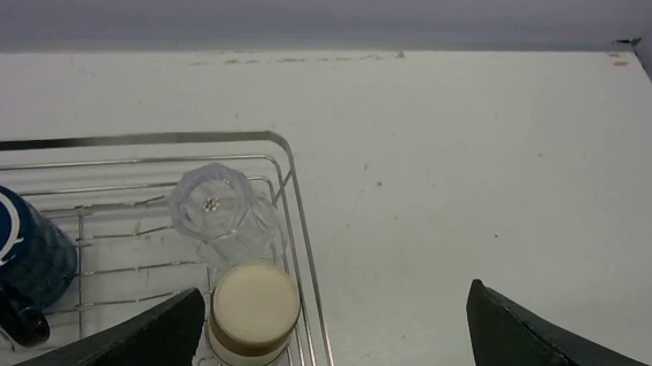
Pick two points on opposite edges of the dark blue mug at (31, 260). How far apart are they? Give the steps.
Real span ≈ 10.6 cm
Opposite edges: (31, 205), (31, 345)
Span in pixels = 345 − 205 = 140 px
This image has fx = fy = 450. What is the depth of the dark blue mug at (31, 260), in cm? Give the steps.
Depth = focal length × real span ÷ span in pixels = 450 × 10.6 ÷ 140 = 34.1 cm
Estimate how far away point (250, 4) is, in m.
0.544
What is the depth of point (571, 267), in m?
0.556
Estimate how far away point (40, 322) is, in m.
0.354
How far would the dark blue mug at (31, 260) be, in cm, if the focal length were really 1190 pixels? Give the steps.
Depth = focal length × real span ÷ span in pixels = 1190 × 10.6 ÷ 140 = 90.1 cm
